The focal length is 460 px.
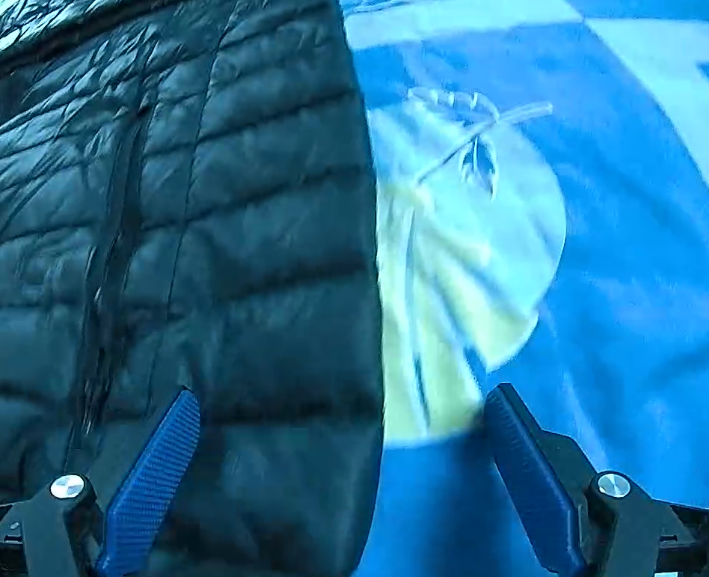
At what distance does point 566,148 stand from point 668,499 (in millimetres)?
125

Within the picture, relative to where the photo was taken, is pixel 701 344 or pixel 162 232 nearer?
pixel 701 344

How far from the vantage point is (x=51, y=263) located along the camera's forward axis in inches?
6.07

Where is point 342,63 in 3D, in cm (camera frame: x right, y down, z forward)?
(-0.5, -9.7, 18.4)

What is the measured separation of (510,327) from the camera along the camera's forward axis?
5.10 inches

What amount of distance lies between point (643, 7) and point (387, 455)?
28.0 cm

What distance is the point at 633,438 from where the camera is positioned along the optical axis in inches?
4.18

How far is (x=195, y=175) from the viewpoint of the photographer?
171 mm

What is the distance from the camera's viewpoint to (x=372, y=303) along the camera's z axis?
5.21 inches

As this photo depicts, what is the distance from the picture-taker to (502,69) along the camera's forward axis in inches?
7.15

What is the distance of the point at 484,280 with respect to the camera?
0.453 feet

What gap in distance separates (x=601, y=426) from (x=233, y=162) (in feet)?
0.510

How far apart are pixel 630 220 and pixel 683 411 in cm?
6.6

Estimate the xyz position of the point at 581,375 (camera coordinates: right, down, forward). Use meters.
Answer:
(0.064, 0.025, 0.118)

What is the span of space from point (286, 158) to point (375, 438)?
0.104m

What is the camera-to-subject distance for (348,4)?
0.237 meters

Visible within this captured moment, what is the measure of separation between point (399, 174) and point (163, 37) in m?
0.197

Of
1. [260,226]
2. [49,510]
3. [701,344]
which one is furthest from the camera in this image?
[260,226]

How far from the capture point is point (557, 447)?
0.086 meters

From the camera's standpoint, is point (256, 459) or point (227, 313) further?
point (227, 313)

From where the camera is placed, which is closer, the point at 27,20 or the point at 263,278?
the point at 263,278

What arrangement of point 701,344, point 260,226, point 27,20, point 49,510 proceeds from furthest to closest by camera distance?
point 27,20 → point 260,226 → point 701,344 → point 49,510

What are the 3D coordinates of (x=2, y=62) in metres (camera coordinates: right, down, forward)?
(-0.303, -0.193, 0.276)
